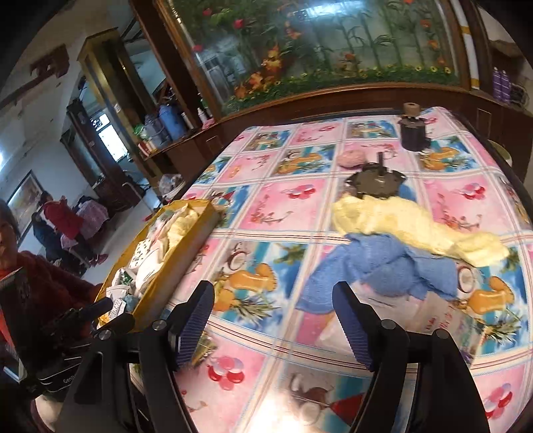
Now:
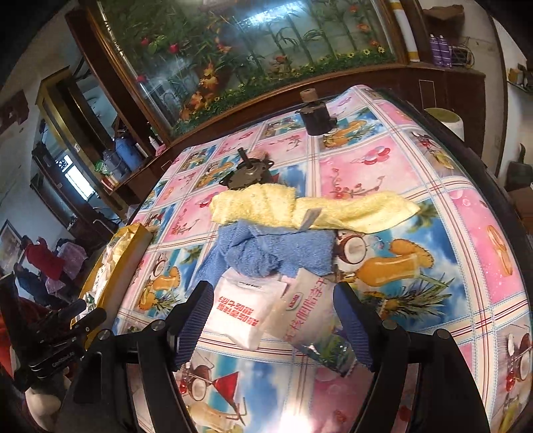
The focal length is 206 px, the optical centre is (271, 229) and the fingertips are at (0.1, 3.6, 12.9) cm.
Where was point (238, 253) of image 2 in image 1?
[390, 271]
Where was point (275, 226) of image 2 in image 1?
[416, 247]
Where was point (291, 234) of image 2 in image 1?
[435, 259]
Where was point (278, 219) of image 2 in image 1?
[418, 240]
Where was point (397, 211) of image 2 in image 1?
[495, 252]
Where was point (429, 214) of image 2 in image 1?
[514, 259]
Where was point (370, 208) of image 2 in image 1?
[480, 246]
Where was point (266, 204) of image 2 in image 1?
[411, 223]
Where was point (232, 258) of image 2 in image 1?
[379, 275]
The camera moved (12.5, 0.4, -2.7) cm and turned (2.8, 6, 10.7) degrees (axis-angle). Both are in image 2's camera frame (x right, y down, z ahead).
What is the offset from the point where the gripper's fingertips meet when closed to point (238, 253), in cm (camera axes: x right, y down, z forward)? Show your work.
Same point in image 1: (390, 271)
Lens distortion: too large to triangulate
Depth by eye ≈ 19.2 cm
Right of the camera = (x - centre x) × depth / focal length = (238 - 271) × 19.2 / 206 = -3.1 cm
Down from the camera = (y - centre y) × depth / focal length = (253 - 229) × 19.2 / 206 = 2.2 cm
From the fingertips = (right, down, depth) - fingertips = (-3.1, 2.2, 19.2) - (0.1, 3.6, 12.9) = (-3.2, -1.4, 6.3) cm
Is that point where the fingertips would close? no
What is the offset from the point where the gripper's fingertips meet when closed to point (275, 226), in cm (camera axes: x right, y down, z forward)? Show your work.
Same point in image 1: (416, 247)
Lens distortion: too large to triangulate
Depth by eye ≈ 21.2 cm
Right of the camera = (x - centre x) × depth / focal length = (275 - 271) × 21.2 / 206 = 0.4 cm
Down from the camera = (y - centre y) × depth / focal length = (226 - 229) × 21.2 / 206 = -0.3 cm
From the fingertips = (right, down, depth) - fingertips = (0.4, -0.3, 21.2) - (0.1, 3.6, 12.9) = (0.3, -3.9, 8.3) cm
Is that point where the fingertips would close? no
